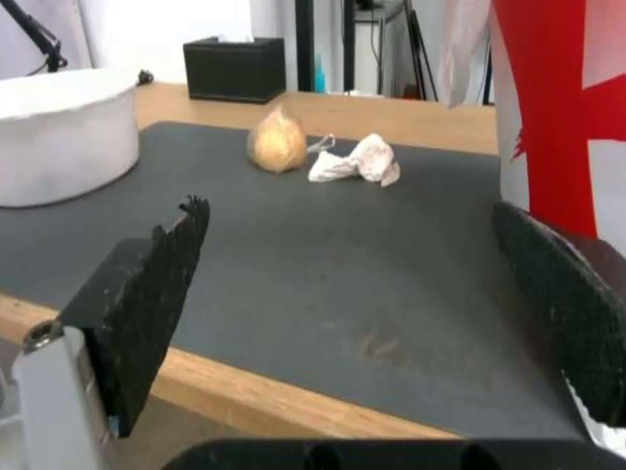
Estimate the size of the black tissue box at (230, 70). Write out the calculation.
Physical span ≈ 22.5 cm
Edges: (186, 70), (284, 70)
Apparent span = 284 − 186 = 98 px
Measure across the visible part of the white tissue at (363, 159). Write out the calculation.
Physical span ≈ 10.1 cm
Edges: (318, 156), (394, 161)
Apparent span = √((394 − 318)² + (161 − 156)²) = 76 px
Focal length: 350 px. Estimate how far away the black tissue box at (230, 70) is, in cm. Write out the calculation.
Depth = focal length × physical span / apparent span = 350 × 22.5 / 98 = 80.4 cm
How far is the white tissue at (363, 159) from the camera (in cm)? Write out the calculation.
Depth = focal length × physical span / apparent span = 350 × 10.1 / 76 = 46.5 cm
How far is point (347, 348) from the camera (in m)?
0.27
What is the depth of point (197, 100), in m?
0.82
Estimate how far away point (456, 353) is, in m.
0.26
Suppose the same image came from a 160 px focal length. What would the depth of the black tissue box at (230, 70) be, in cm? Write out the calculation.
Depth = focal length × physical span / apparent span = 160 × 22.5 / 98 = 36.7 cm
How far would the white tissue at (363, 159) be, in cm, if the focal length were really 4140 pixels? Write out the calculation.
Depth = focal length × physical span / apparent span = 4140 × 10.1 / 76 = 550.2 cm
